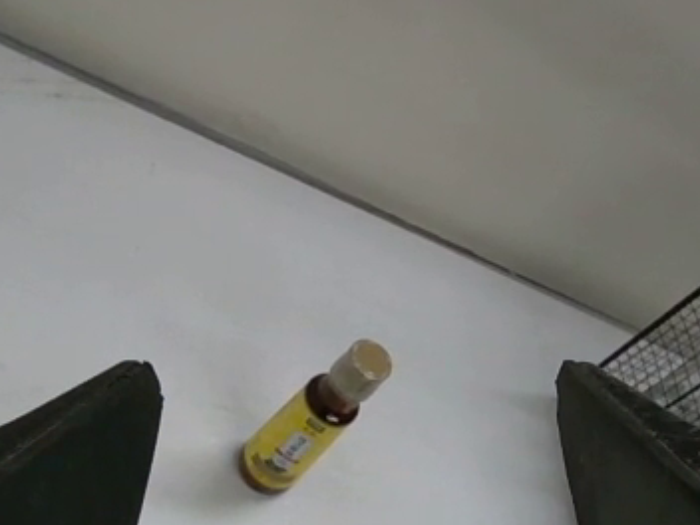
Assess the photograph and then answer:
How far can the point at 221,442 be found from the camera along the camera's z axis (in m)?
0.540

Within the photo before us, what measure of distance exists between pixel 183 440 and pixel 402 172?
36.6cm

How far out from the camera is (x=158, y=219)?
64.0cm

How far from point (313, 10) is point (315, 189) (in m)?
0.173

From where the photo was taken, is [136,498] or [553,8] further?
[553,8]

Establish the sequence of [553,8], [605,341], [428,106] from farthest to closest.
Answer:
[605,341] → [428,106] → [553,8]

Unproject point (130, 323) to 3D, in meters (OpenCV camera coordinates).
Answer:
(-0.157, 0.044, 0.565)

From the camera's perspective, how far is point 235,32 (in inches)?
26.82

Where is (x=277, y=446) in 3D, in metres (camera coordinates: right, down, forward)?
(-0.046, 0.118, 0.498)

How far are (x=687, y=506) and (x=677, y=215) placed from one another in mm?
785

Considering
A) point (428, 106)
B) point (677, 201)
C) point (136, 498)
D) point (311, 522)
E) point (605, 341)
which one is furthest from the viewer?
point (605, 341)

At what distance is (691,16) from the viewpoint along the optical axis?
649 mm

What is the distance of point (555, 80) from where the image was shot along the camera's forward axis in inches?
27.47

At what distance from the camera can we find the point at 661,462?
93mm

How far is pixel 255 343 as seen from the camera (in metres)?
0.610

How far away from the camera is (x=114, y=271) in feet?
1.923

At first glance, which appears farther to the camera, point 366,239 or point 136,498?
point 366,239

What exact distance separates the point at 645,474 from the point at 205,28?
64.7cm

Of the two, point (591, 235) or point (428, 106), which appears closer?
point (428, 106)

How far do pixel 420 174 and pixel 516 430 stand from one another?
0.875ft

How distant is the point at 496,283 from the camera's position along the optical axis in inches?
32.26

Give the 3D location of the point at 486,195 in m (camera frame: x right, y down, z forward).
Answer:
(0.140, -0.068, 0.794)

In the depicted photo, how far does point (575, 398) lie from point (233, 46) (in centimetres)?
61.3
